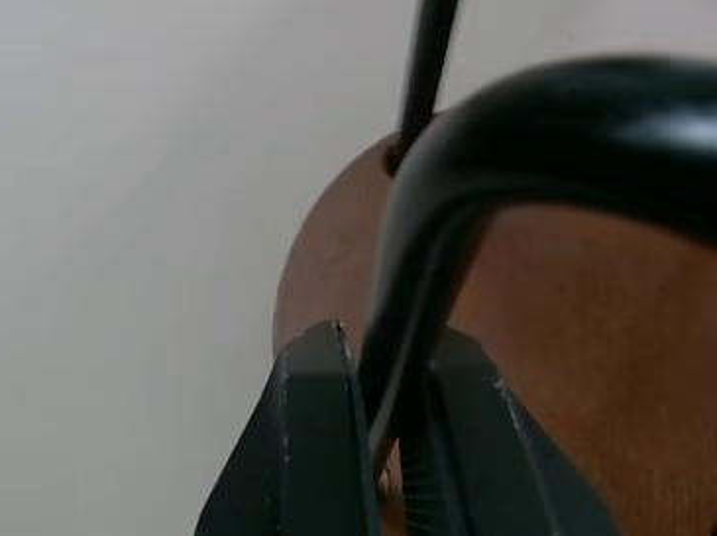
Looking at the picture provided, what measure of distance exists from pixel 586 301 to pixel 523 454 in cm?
8.0

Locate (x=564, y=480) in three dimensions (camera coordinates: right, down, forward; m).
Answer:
(0.018, 0.018, 0.069)

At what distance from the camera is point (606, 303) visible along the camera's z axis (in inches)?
5.70

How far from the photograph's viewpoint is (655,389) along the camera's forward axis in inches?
5.55

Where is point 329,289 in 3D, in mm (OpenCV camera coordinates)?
(-6, 4, 149)

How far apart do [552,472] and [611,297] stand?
8.2 cm

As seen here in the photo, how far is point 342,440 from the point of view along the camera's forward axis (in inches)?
2.73

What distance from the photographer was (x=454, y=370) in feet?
0.26

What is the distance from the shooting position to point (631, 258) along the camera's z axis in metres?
0.15

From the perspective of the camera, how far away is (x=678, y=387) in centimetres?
14.1

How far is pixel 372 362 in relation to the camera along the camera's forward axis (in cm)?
7.5

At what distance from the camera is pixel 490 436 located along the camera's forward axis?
71 mm

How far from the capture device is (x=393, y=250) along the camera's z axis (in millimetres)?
60

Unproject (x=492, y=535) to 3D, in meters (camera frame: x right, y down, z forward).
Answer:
(0.010, 0.021, 0.062)

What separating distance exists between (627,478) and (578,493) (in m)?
0.07
